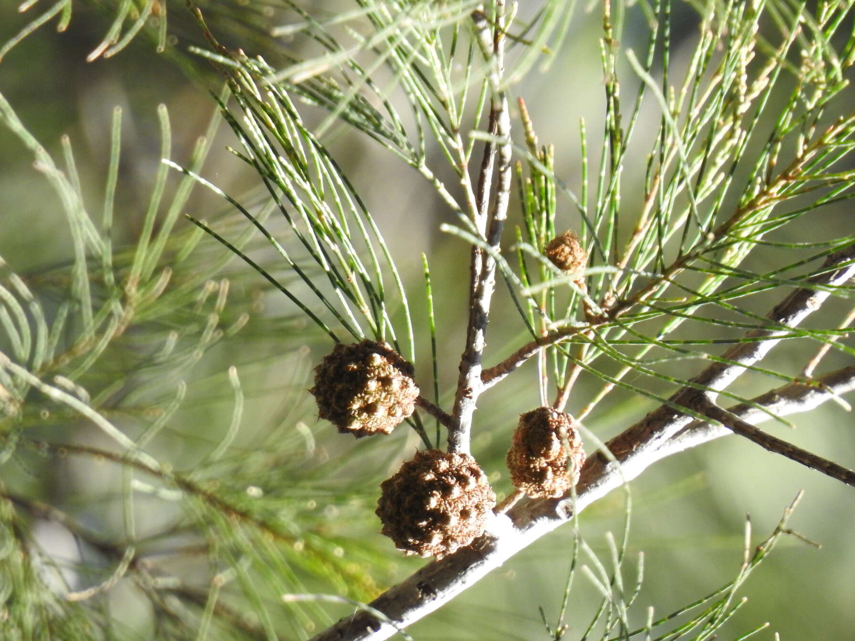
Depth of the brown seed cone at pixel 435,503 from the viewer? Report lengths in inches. It's 5.0 inches away.
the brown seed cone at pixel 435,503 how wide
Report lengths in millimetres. Probably around 13 millimetres.
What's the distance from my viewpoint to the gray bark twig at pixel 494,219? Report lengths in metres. 0.123 metres, roughly.
